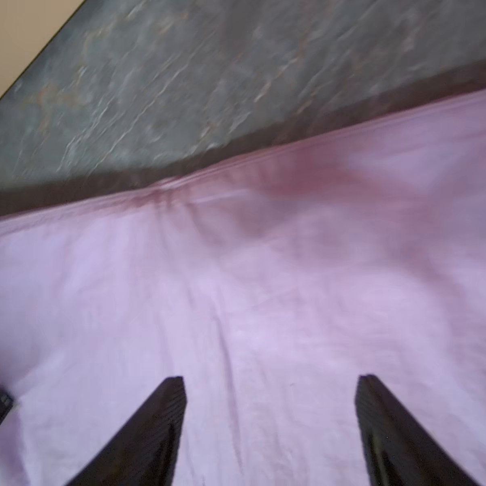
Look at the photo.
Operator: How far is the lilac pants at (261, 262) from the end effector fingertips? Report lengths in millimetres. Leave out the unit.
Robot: 71
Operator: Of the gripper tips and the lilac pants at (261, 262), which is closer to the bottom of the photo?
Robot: the gripper tips
